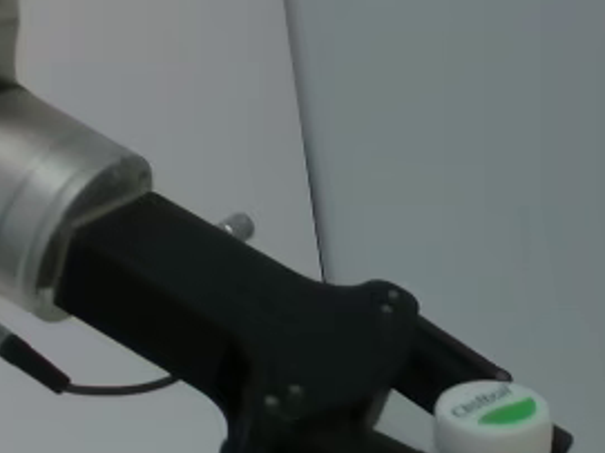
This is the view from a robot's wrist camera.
Who's closer to the camera, the spot at pixel (527, 45) or the spot at pixel (378, 135)? Answer: The spot at pixel (527, 45)
Estimate the true distance between the spot at pixel (581, 117) and the spot at pixel (527, 45). Answer in cm. Roughly is fine. Answer: About 5 cm
distance from camera to the spot at pixel (72, 436)? Answer in cm. Roughly is fine. Answer: About 88 cm
What's the camera depth reading for the spot at pixel (581, 117)? Answer in cm. Roughly is fine. Answer: About 67 cm
distance camera the spot at pixel (186, 146)
Answer in cm. Roughly is fine. Answer: About 89 cm
How far is the spot at pixel (431, 152) from me, looking through this camera? Answer in cm. Roughly is fine. Answer: About 79 cm
